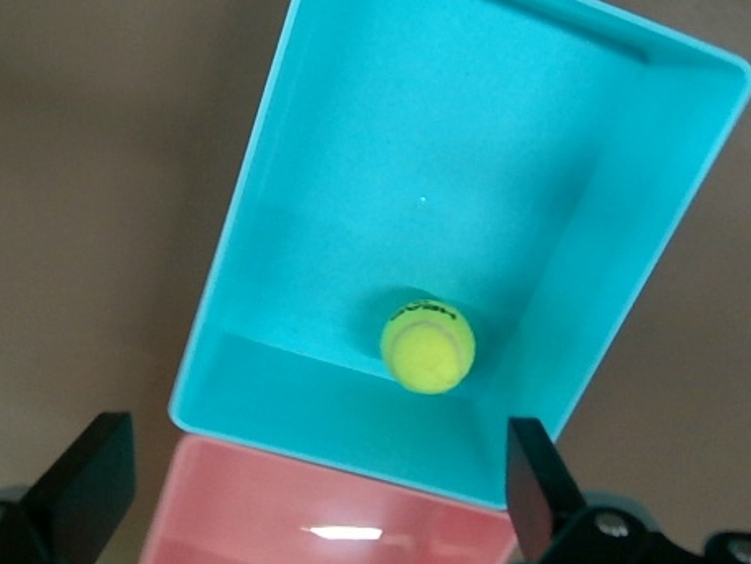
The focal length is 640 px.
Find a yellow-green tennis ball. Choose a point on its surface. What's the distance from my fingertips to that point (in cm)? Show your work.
Where the fingertips would meet: pixel (325, 431), depth ≈ 16.4 cm
Yellow-green tennis ball: pixel (426, 341), depth ≈ 43.6 cm
Ahead = object depth - fingertip depth = 43.6 - 16.4 = 27.2 cm
Right of the fingertips ≈ 5.1 cm
Down from the fingertips ≈ 3.7 cm
Straight-line distance = sqrt(ahead^2 + right^2 + down^2) = sqrt(27.2^2 + 5.1^2 + 3.7^2) = 27.9 cm
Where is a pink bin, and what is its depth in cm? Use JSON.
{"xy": [248, 518], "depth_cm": 55.8}
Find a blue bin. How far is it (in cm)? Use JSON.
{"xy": [485, 140], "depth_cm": 44.1}
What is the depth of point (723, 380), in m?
0.518
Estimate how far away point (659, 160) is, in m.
0.394
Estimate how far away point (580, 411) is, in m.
0.525
